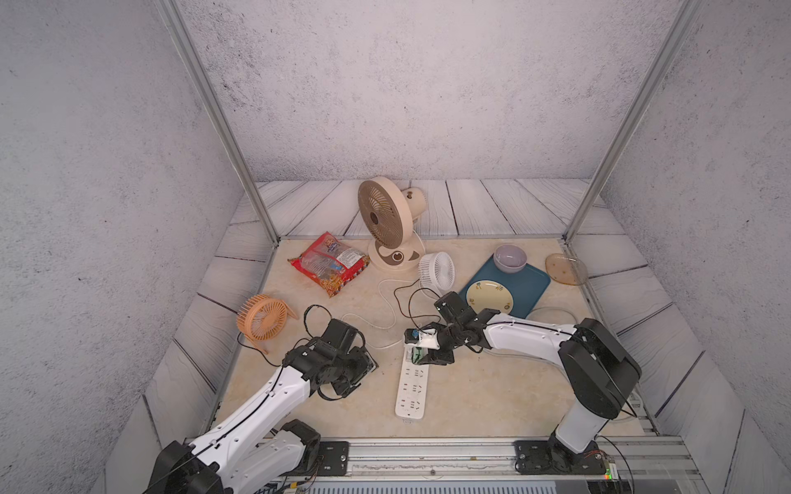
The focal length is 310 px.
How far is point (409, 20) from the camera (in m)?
0.746
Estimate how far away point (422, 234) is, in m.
1.266
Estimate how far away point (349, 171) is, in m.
1.062
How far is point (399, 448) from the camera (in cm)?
77.1
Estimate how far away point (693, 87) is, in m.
0.728
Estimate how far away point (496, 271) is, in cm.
109.8
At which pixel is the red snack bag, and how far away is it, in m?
(331, 262), 1.077 m
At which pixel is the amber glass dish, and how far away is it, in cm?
(562, 268), 113.8 cm
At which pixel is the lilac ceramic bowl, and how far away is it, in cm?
(508, 258), 111.8 cm
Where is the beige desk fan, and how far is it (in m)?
(388, 213), 0.933 m
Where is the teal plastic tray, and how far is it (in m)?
(528, 285), 1.076 m
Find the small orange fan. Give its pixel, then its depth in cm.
(260, 316), 89.0 cm
